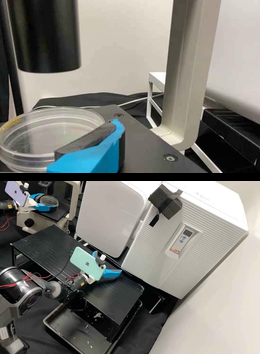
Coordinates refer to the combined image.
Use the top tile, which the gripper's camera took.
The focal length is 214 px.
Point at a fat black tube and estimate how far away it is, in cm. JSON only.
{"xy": [45, 35], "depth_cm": 13.6}
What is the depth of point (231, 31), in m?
0.29
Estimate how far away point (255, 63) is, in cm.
26.1
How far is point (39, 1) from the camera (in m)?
0.13
